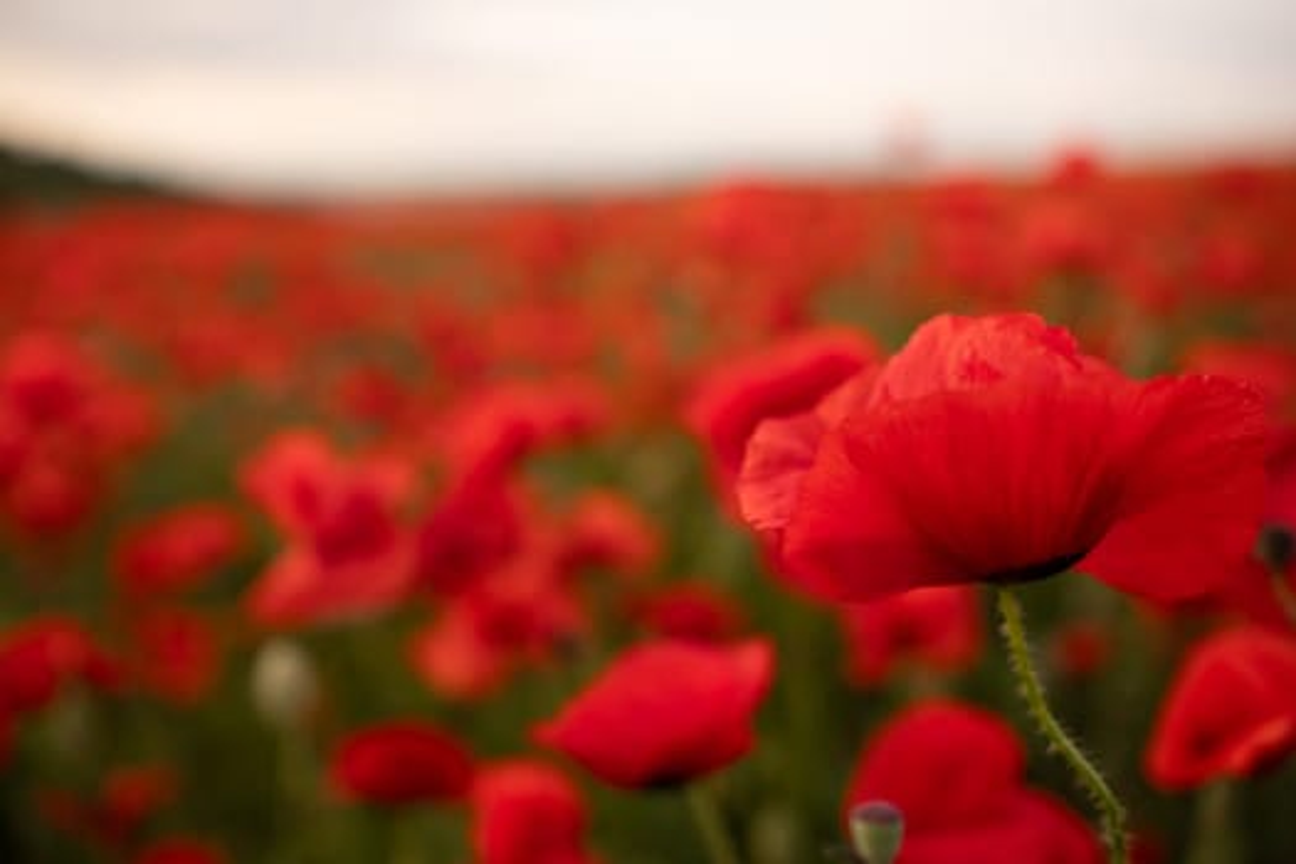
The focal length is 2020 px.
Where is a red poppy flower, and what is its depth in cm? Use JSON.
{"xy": [1010, 472], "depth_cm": 25.4}
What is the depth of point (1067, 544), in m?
0.260
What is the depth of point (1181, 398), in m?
0.249
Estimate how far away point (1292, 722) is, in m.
0.289
